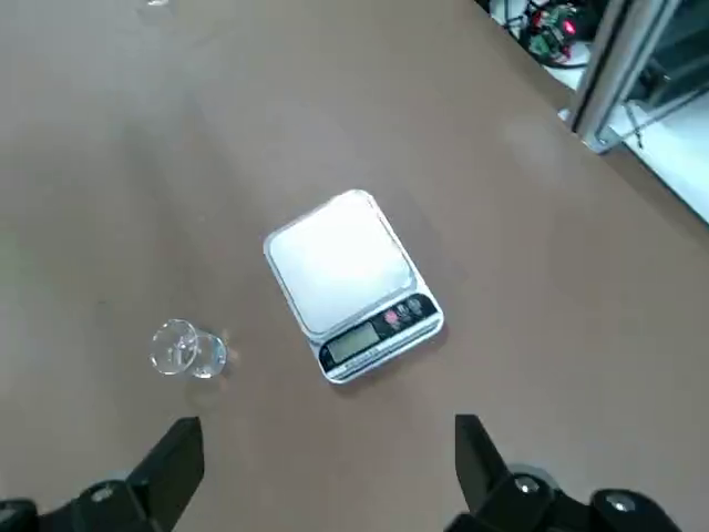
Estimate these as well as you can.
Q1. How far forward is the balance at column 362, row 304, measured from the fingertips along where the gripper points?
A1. 31.8 cm more.

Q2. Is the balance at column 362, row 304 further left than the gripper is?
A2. No

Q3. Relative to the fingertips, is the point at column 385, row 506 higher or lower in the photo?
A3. The point at column 385, row 506 is lower in the photo.

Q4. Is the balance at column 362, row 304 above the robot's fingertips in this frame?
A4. Yes.

